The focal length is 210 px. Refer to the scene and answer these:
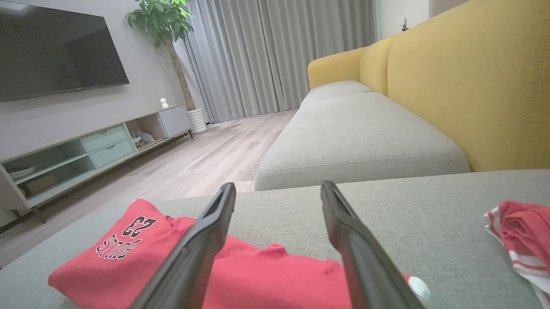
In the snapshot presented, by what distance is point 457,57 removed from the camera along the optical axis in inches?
21.36

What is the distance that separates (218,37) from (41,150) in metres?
2.814

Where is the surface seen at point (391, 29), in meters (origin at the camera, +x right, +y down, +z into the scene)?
(1.175, -1.450, 2.108)

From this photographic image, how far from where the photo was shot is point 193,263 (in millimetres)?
66

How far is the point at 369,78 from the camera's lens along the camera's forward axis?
1.765 meters

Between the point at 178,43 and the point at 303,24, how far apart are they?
1975 millimetres

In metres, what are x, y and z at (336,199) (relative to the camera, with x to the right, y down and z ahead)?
(0.026, 0.012, 0.092)

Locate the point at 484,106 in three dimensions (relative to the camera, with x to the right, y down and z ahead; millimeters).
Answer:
(464, -145, 452)

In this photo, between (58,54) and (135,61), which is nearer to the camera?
(58,54)

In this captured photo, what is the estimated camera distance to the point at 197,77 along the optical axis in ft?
12.022

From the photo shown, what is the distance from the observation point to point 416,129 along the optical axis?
58.9 centimetres

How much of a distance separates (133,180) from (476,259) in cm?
217.4

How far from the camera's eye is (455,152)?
1.622ft

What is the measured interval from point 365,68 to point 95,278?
2.265 metres

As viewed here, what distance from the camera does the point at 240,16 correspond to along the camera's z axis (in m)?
3.133

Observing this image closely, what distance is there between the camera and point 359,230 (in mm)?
74

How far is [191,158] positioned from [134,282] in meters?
2.026

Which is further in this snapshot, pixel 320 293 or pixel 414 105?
pixel 414 105

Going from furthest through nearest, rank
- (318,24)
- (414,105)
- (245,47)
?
(245,47), (318,24), (414,105)

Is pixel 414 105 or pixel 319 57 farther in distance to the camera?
pixel 319 57

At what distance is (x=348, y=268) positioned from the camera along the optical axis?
0.071 m

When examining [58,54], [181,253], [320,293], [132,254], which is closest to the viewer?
[181,253]

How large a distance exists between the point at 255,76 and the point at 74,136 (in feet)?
8.399
